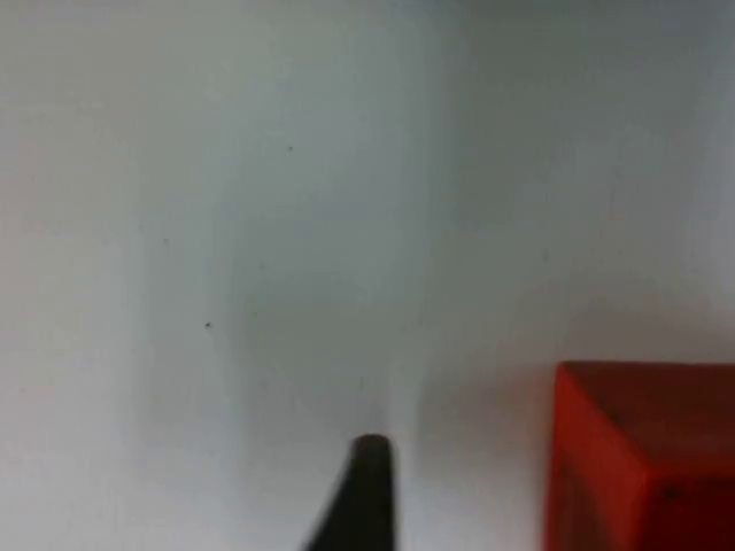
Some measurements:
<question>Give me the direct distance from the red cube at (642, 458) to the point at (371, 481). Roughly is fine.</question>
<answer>Around 0.04 m</answer>
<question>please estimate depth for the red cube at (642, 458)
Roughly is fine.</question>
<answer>Around 0.09 m</answer>
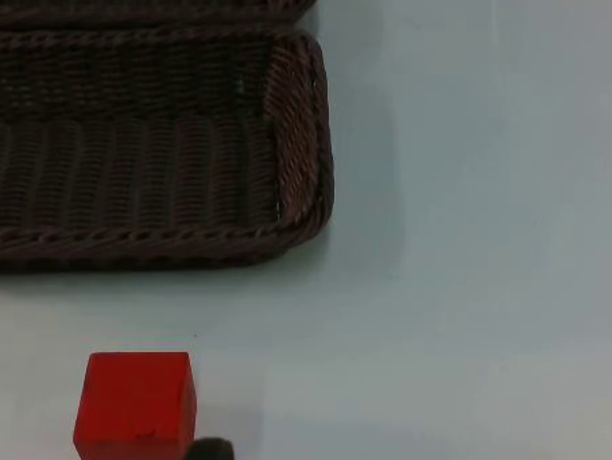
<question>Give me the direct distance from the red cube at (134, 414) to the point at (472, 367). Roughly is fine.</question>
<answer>Around 0.18 m</answer>
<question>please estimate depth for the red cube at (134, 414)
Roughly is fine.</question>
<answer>Around 0.38 m</answer>
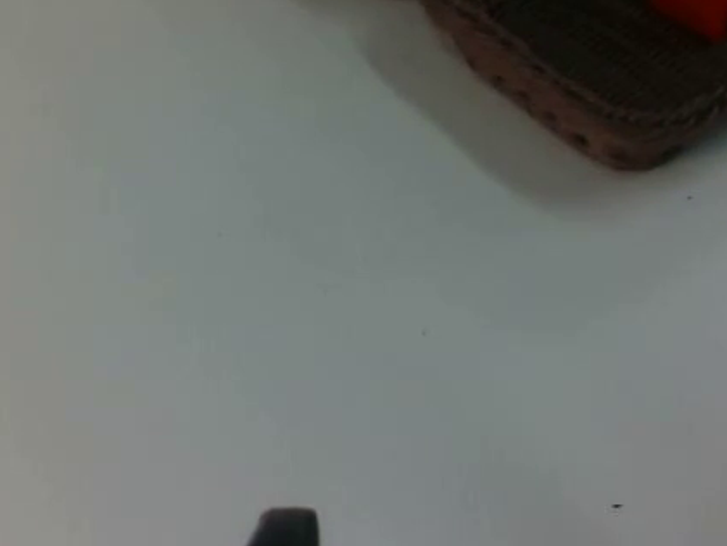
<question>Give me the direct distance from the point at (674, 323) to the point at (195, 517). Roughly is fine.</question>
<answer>Around 0.23 m</answer>
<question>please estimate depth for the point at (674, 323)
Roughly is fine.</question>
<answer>Around 0.49 m</answer>
